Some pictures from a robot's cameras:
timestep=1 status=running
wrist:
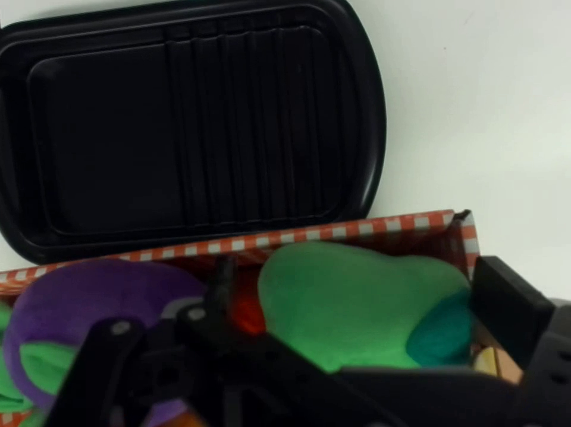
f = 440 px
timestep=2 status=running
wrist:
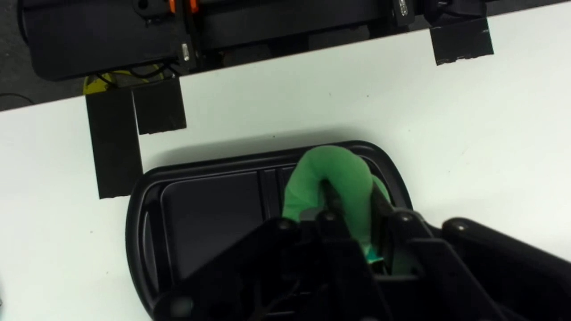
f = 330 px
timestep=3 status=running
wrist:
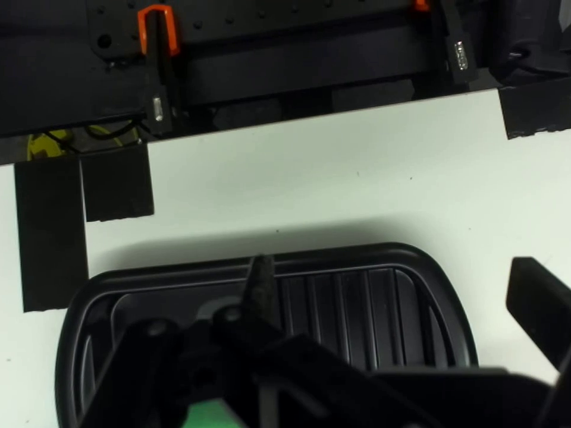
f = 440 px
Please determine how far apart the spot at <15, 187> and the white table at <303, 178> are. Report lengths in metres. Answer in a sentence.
The straight-line distance between the spot at <15, 187> and the white table at <303, 178> is 0.210 meters.
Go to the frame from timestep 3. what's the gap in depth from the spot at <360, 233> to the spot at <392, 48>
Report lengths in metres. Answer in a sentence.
The front-to-back separation from the spot at <360, 233> back to the spot at <392, 48> is 0.044 meters.
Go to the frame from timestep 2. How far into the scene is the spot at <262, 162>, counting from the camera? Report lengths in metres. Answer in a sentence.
The camera sees the spot at <262, 162> at a depth of 0.291 meters.
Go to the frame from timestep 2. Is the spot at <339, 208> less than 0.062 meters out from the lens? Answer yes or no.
No
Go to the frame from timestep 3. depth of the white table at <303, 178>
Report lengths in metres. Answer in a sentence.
Looking through the camera, the white table at <303, 178> is about 0.296 meters away.
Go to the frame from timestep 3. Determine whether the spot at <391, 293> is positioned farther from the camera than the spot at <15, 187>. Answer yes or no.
No
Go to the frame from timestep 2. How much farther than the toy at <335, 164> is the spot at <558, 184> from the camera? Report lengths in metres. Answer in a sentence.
Compared with the toy at <335, 164>, the spot at <558, 184> is farther from the lens by 0.128 meters.
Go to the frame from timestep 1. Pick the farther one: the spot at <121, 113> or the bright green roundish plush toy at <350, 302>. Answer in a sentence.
Of the spot at <121, 113> and the bright green roundish plush toy at <350, 302>, the one with the larger depth is the spot at <121, 113>.
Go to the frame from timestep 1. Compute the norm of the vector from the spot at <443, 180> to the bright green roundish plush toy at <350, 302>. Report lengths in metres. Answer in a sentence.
The real-world distance between the spot at <443, 180> and the bright green roundish plush toy at <350, 302> is approximately 0.156 meters.
